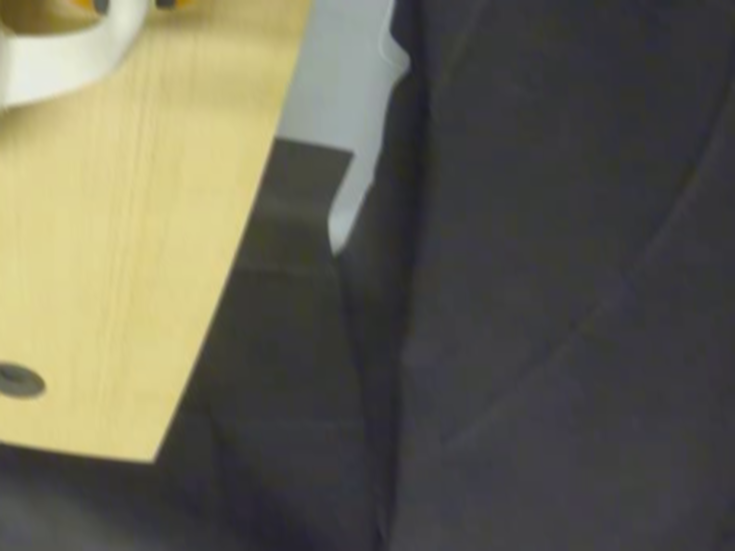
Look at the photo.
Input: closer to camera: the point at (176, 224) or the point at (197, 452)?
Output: the point at (176, 224)
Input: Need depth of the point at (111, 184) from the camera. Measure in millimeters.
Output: about 218 mm
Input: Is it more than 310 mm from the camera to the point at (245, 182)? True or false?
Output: false
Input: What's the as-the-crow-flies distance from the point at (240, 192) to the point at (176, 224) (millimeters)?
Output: about 39 mm
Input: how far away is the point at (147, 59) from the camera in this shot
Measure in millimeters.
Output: about 180 mm
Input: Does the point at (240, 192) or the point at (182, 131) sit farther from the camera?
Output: the point at (240, 192)
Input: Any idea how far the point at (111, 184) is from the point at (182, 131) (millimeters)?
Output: about 48 mm
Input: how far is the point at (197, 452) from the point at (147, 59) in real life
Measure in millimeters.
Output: about 702 mm
